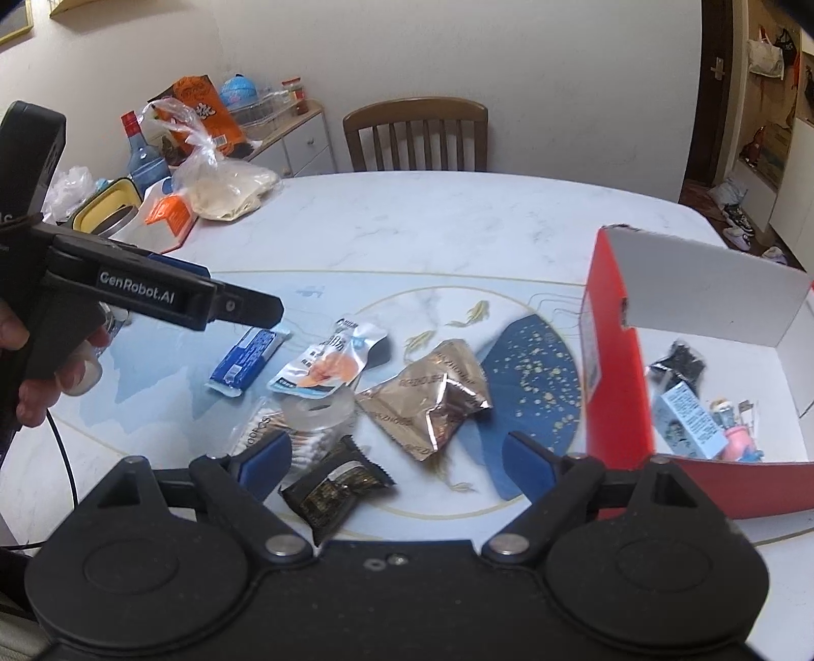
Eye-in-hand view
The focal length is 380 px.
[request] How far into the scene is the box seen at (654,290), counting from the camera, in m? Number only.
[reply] 0.310
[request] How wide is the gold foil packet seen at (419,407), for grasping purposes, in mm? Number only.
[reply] 95
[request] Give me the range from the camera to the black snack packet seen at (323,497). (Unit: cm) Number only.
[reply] 24.5
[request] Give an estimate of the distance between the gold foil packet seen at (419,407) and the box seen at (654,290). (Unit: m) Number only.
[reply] 0.259
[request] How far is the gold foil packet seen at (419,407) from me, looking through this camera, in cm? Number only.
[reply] 28.6
